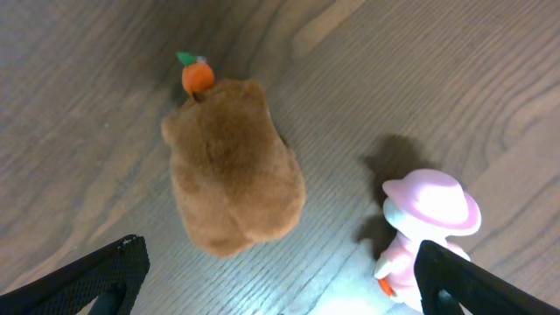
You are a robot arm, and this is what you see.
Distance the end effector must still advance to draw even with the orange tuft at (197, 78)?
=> About 0.113m.
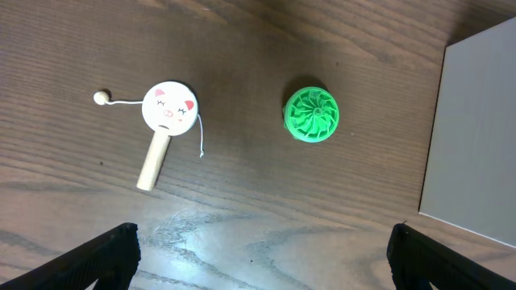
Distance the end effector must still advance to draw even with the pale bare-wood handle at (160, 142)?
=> About 0.145m.
